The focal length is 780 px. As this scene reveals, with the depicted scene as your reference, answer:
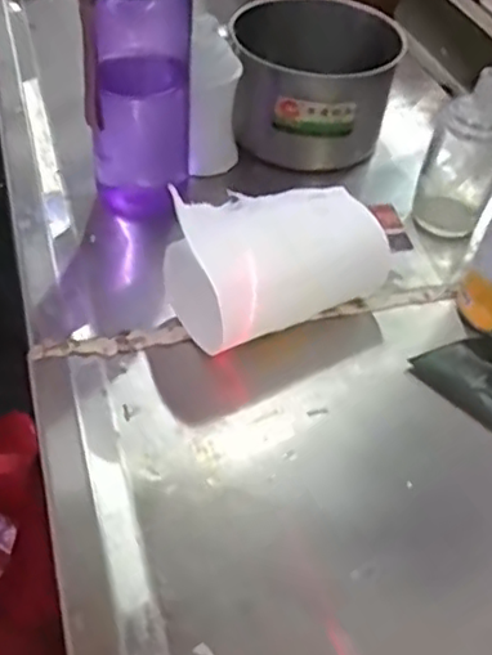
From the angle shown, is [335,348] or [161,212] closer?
[335,348]

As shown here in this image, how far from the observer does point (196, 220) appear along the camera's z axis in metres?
0.485

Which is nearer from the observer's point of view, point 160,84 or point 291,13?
point 160,84

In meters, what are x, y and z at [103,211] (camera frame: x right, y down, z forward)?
(-0.111, -0.090, 0.595)

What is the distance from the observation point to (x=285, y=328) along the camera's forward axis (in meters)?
0.499

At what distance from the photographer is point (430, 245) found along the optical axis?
59.9 centimetres

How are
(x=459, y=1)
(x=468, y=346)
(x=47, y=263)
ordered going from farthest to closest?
1. (x=459, y=1)
2. (x=47, y=263)
3. (x=468, y=346)

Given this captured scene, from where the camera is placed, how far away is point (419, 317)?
0.546 m

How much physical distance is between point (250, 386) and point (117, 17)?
245mm

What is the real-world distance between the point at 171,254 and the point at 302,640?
0.238 meters

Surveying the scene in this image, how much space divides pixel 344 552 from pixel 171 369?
17.6 centimetres

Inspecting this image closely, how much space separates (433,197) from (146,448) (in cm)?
31.6

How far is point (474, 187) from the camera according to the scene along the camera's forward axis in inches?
25.29

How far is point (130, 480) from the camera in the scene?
0.438m

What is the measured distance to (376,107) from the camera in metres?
0.631

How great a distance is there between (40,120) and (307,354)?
1.268ft

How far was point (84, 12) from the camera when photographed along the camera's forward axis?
0.464 metres

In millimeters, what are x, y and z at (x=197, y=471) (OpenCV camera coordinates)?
(-28, 82, 446)

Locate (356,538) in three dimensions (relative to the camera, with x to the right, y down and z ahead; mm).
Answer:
(74, 143, 543)

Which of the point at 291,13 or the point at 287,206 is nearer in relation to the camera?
the point at 287,206

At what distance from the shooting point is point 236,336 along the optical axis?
463 millimetres

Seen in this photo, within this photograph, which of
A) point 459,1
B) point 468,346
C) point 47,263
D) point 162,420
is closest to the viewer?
point 162,420

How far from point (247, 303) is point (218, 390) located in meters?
0.069
